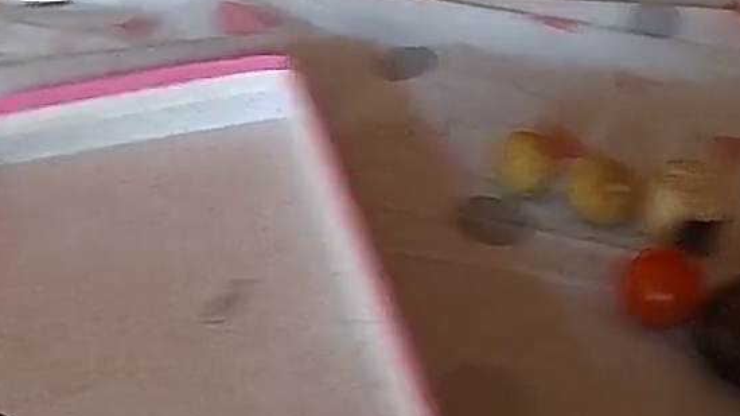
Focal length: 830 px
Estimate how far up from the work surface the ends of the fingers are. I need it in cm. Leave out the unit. 9.7
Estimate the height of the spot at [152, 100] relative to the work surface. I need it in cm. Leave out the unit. 1.9
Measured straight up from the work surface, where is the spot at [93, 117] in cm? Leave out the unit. 1.6
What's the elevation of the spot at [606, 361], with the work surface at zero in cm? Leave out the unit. 0.0
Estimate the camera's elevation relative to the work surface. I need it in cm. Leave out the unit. 20.5
